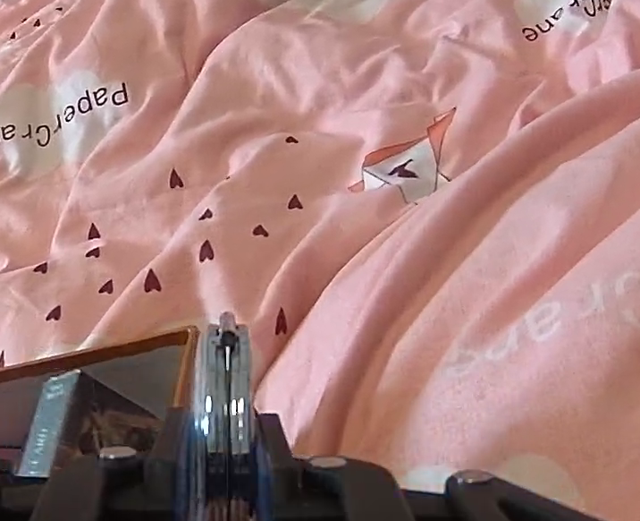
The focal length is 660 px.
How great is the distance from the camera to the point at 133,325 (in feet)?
1.21

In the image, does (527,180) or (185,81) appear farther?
(185,81)

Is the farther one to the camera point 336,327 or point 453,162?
point 453,162

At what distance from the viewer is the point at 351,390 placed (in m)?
0.28

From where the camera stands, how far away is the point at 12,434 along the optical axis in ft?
1.01

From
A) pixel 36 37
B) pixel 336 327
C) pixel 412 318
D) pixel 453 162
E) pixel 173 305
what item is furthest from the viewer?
pixel 36 37

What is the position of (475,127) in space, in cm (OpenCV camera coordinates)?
(10.9, -9.1, 45.3)

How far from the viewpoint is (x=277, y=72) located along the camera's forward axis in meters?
0.55

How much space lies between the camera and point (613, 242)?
0.24m

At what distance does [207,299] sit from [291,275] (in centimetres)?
4.9

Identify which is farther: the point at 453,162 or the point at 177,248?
the point at 453,162

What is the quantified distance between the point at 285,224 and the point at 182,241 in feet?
0.21

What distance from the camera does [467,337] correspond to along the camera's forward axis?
0.25m

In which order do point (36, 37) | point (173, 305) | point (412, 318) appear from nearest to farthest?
point (412, 318) → point (173, 305) → point (36, 37)

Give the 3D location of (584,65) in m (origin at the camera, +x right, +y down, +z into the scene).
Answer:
(0.200, -0.143, 0.458)

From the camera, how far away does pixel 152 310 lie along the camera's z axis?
1.231 ft

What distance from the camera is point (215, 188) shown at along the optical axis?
0.45 meters

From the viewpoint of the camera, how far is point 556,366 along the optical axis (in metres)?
0.20

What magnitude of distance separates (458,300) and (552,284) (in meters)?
0.04

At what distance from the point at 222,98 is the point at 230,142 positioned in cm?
5.7

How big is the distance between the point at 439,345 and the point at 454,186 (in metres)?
0.10

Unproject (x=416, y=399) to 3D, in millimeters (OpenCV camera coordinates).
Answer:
(36, 51, 246)

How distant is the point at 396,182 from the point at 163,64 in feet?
0.94
